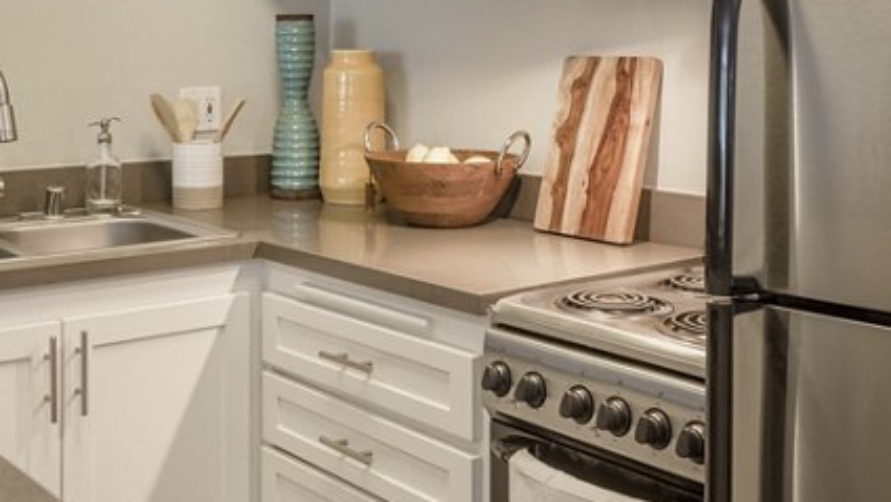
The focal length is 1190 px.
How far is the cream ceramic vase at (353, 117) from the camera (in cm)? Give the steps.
Endpoints: (353, 49), (351, 205)
Real size: about 37.3 cm
Size in the image = sqrt((353 - 351)^2 + (205 - 49)^2) = 156 px
Depth = focal length * real size / size in the image = 1190 * 37.3 / 156 = 284.5 cm
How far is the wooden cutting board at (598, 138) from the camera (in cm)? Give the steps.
Endpoints: (619, 55), (584, 239)
Real size: about 36.9 cm
Size in the image = sqrt((619 - 584)^2 + (239 - 55)^2) = 187 px
Depth = focal length * real size / size in the image = 1190 * 36.9 / 187 = 234.8 cm
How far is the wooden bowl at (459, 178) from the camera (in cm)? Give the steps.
Endpoints: (365, 152), (527, 160)
Real size: about 33.2 cm
Size in the image = sqrt((527 - 365)^2 + (160 - 152)^2) = 162 px
Depth = focal length * real size / size in the image = 1190 * 33.2 / 162 = 243.9 cm
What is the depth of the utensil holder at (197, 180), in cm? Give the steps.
Endpoints: (197, 140), (197, 211)
Real size: about 16.4 cm
Size in the image = 211 - 140 = 71 px
Depth = focal length * real size / size in the image = 1190 * 16.4 / 71 = 274.9 cm
